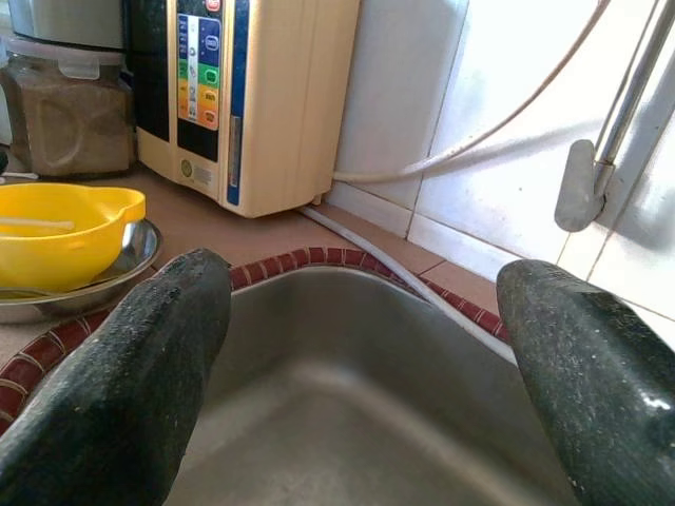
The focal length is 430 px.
> How far does point (61, 304) lie from the point of view of this shot?
Options: 0.581 m | 0.122 m | 0.266 m
0.266 m
> need distance point (70, 380) to point (281, 155)
Options: 0.265 m | 0.590 m | 0.178 m | 0.396 m
0.396 m
> Estimate the distance between the camera and point (281, 155).
Options: 0.436 m | 0.670 m
0.436 m
> Along the viewing direction, how far away is point (653, 192)?
Options: 0.340 m | 1.159 m | 2.141 m | 0.628 m
0.340 m
> Tell me the distance between the camera and point (172, 96).
Options: 0.453 m | 0.241 m
0.453 m
> How far is it from point (388, 345) over to point (61, 304)?
Options: 0.741 m | 0.462 m | 0.288 m | 0.180 m
0.288 m
